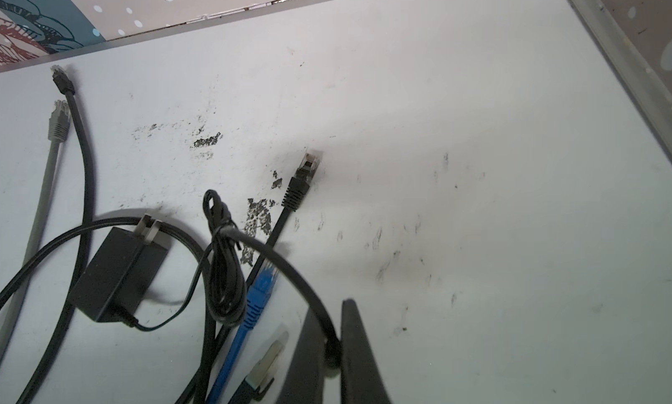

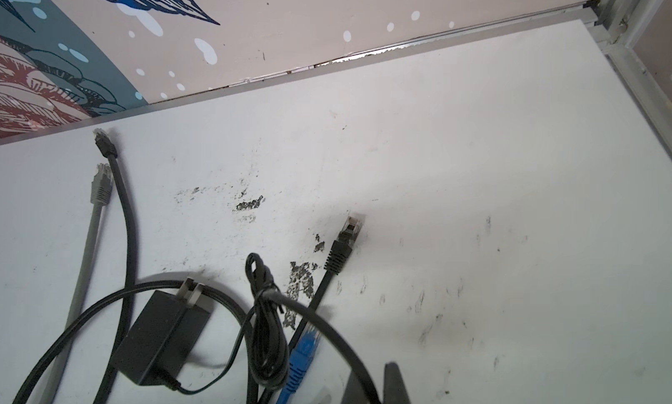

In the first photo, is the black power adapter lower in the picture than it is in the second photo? no
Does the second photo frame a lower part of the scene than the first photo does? no
